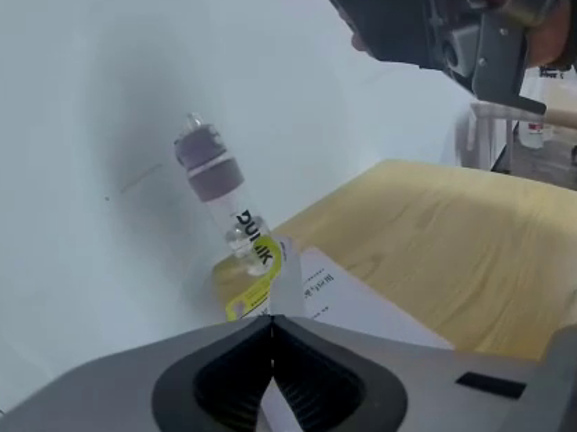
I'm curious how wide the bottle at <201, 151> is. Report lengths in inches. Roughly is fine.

From the image, the width of the bottle at <201, 151> is estimated at 3 inches.

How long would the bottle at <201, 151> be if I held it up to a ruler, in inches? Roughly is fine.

The real-world length of the bottle at <201, 151> comes to approximately 11 inches.

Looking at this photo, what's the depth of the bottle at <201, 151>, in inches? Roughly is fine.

The bottle at <201, 151> is at a depth of 12 inches.

